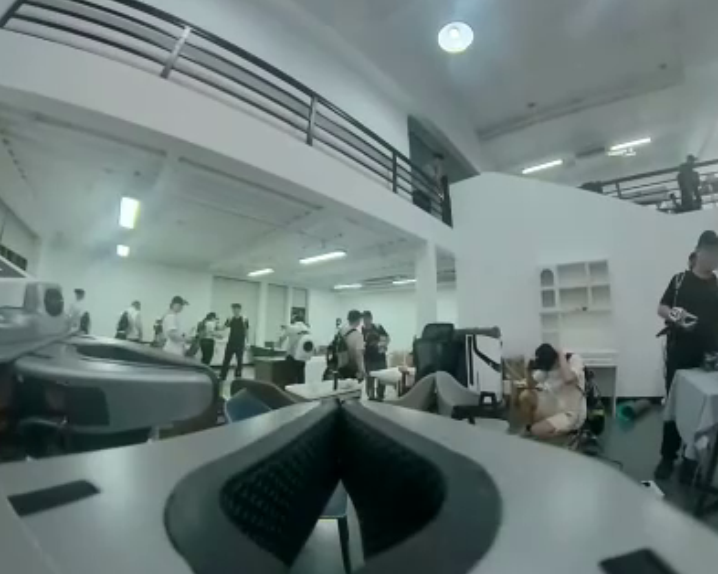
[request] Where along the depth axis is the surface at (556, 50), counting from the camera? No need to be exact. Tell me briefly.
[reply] Somewhere near 3.6 m.
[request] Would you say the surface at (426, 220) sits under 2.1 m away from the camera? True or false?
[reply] false
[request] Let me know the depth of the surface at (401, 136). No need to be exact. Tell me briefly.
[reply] Roughly 4.4 m.
